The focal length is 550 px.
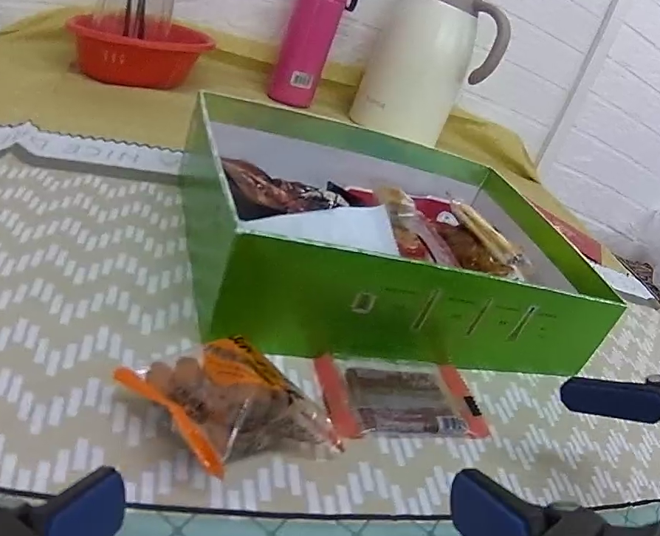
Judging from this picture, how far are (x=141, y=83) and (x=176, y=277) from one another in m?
0.371

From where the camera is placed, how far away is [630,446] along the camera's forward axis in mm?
329

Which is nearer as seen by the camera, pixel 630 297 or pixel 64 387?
pixel 64 387

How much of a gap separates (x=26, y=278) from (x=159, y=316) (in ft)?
0.249

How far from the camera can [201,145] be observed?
334 millimetres

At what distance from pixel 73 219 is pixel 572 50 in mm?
839

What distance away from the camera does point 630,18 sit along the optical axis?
79.8cm

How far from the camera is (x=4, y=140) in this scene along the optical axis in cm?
37.7

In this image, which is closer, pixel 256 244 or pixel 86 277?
pixel 256 244

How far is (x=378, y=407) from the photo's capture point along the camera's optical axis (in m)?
0.263

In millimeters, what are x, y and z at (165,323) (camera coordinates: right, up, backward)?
(-83, -27, -270)

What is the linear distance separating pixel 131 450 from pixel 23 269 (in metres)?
0.130

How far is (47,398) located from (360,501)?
5.55 inches

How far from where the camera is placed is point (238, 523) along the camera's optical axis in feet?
0.626

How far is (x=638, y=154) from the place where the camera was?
37.87 inches

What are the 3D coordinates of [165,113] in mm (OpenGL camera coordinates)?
(-164, 161, -530)

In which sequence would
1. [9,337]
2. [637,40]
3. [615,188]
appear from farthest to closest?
[615,188]
[637,40]
[9,337]

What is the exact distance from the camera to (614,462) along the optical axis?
307 millimetres

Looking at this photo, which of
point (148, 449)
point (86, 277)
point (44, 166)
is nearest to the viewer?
point (148, 449)

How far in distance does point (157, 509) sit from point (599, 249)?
2.215ft

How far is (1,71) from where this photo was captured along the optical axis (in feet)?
1.688

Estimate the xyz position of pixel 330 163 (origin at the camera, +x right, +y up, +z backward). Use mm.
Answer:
(1, 87, -454)

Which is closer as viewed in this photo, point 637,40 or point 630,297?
point 630,297
